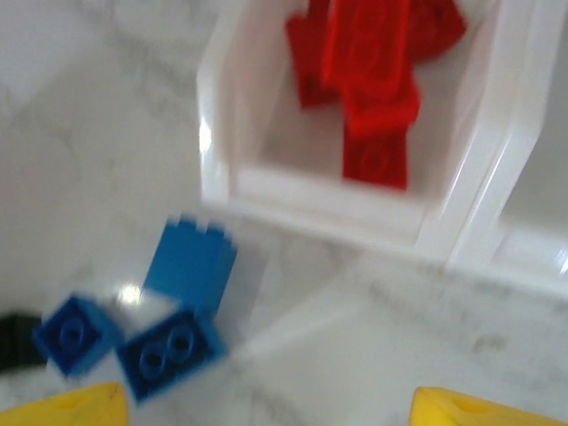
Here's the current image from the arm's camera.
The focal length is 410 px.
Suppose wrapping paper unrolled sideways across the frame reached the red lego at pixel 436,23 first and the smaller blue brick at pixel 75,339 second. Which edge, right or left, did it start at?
Right
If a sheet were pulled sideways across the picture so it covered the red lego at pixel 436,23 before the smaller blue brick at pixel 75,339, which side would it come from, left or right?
Right
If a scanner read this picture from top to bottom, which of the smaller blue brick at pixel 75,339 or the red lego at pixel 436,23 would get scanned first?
The red lego
